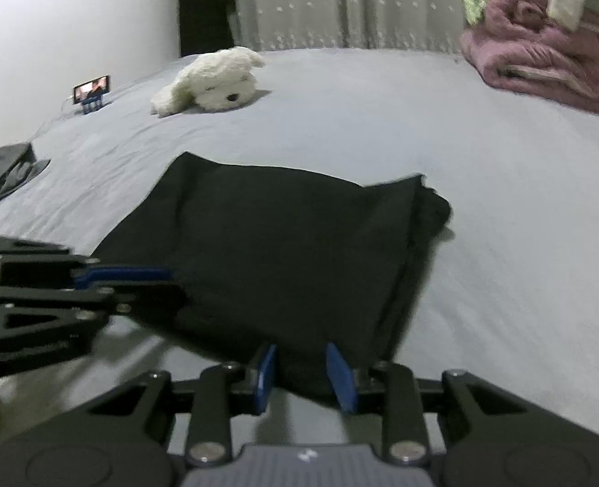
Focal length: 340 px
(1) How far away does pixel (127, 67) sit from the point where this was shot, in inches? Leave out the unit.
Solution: 74.8
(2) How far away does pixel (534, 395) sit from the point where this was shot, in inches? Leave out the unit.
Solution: 5.2
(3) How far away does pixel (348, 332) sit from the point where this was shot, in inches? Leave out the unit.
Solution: 6.1
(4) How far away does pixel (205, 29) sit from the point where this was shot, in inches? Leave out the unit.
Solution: 89.7
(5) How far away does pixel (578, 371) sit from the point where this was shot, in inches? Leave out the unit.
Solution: 5.3
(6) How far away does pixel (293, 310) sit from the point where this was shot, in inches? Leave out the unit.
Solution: 6.6
